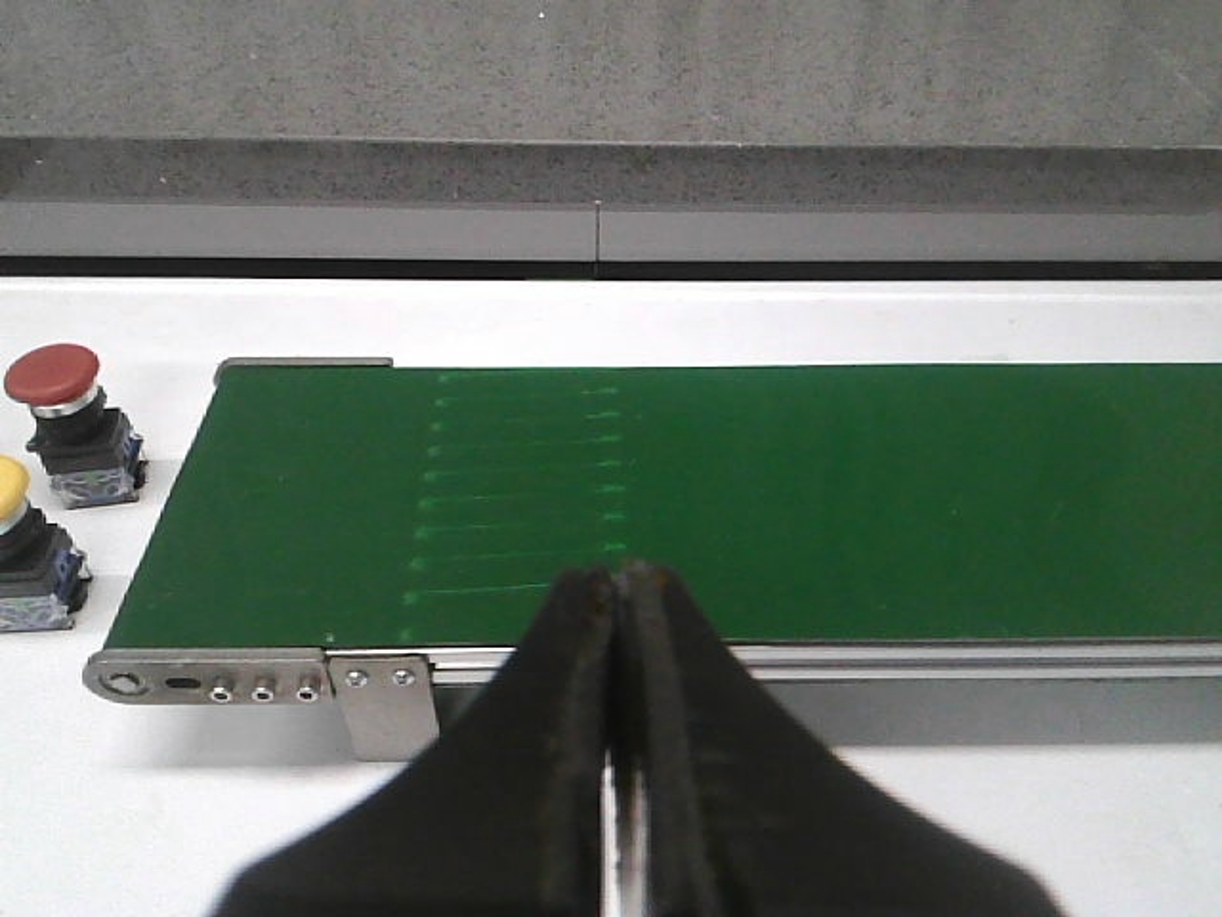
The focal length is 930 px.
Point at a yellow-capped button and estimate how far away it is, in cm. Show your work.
Location: (14, 478)
Edge pixels: (15, 461), (15, 512)
Apparent size = 512 - 461 = 51 px
Real size ≈ 2.0 cm
Depth = focal length * real size / apparent size = 930 * 2.0 / 51 = 36.5 cm
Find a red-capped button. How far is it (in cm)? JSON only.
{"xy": [52, 373], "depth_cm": 40.8}
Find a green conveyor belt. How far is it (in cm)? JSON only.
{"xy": [375, 505], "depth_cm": 35.4}
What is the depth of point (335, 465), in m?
0.367
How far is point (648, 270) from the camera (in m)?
0.593
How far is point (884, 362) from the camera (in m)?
0.527
